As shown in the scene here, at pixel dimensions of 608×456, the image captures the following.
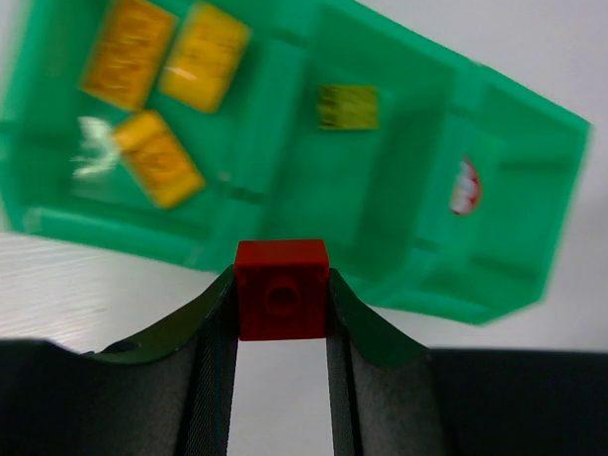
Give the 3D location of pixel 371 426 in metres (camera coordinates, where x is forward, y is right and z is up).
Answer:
(0.062, 0.011, -0.032)

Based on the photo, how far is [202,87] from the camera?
228 millimetres

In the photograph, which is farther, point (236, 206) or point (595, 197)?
point (595, 197)

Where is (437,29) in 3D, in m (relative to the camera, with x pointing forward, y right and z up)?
(0.316, 0.110, 0.163)

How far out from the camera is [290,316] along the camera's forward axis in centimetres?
12.8

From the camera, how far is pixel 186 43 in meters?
0.22

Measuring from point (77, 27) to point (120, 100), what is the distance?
0.155 feet

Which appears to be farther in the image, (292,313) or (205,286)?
(205,286)

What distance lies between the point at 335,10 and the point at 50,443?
226 mm

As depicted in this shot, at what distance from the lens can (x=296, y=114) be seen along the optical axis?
28.5 centimetres

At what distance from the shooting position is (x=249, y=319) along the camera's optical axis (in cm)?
12.8

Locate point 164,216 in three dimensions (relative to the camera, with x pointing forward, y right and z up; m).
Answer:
(0.262, -0.095, 0.008)

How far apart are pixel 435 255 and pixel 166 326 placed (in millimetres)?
201

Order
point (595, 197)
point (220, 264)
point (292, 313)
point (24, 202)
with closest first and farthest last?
point (292, 313) → point (24, 202) → point (220, 264) → point (595, 197)

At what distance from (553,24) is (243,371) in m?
0.41

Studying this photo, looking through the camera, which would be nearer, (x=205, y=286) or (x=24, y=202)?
(x=24, y=202)

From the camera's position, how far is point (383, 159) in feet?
1.02

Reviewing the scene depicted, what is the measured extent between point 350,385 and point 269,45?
0.18m

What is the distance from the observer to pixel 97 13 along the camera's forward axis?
0.21 m

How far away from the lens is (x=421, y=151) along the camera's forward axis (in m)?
0.27

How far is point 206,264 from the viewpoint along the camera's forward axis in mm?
250

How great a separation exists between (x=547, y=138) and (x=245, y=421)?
33.5cm

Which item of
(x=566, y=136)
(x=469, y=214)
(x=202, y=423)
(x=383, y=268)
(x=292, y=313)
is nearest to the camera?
(x=202, y=423)
